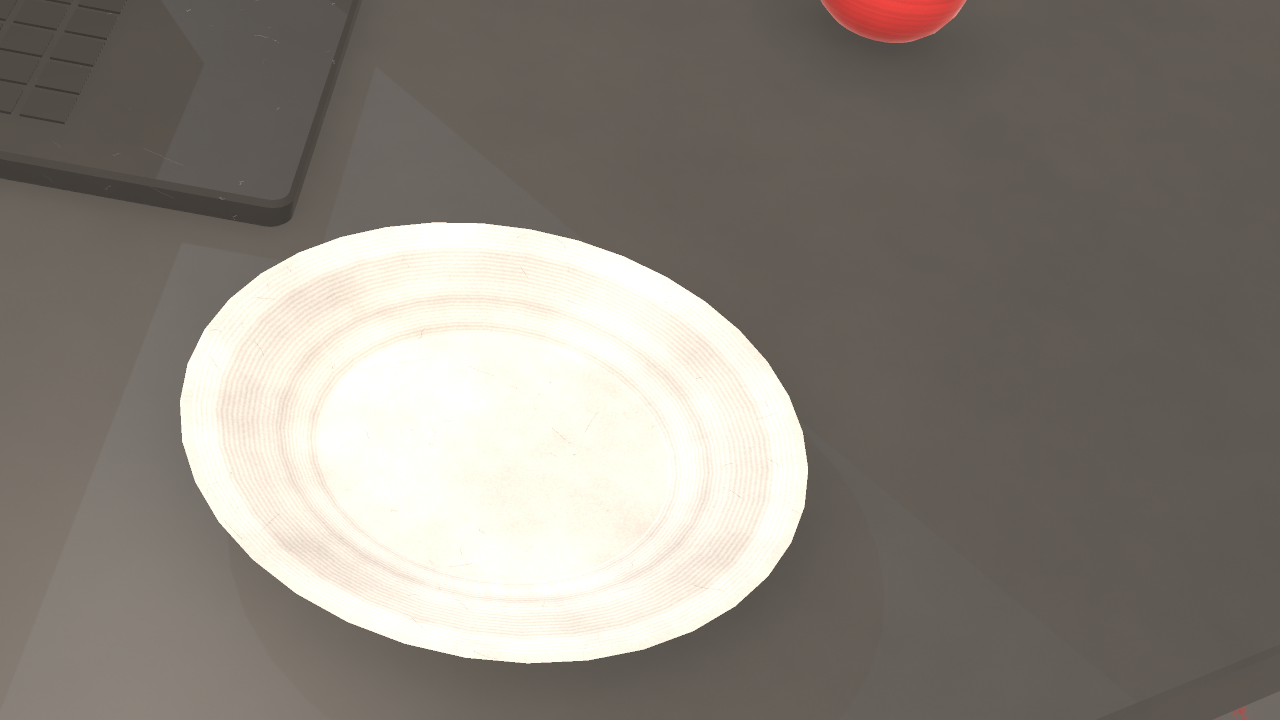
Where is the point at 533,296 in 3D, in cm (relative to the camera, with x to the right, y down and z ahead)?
(-3.7, -2.2, 67.1)

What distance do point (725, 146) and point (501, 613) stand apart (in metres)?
0.28

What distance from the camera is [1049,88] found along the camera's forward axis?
0.86 meters

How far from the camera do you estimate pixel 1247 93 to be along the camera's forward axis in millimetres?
891

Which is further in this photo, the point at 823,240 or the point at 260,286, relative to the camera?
the point at 823,240

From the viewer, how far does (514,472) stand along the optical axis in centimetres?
61.4

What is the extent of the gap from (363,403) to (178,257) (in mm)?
95

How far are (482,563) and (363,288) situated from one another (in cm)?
12.0

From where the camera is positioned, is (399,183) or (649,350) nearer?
(649,350)

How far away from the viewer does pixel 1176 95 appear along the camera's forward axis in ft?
2.88

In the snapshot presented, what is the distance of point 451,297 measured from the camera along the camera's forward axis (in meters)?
0.66

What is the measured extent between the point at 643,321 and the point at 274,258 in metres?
0.13

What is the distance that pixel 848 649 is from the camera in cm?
59.0

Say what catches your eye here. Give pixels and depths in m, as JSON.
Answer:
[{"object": "plate", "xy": [493, 442], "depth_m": 0.622}]

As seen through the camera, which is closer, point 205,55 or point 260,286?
point 260,286

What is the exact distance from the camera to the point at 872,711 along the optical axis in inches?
22.56

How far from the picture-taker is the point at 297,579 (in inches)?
21.54

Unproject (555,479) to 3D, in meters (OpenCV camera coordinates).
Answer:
(-0.027, 0.038, 0.615)
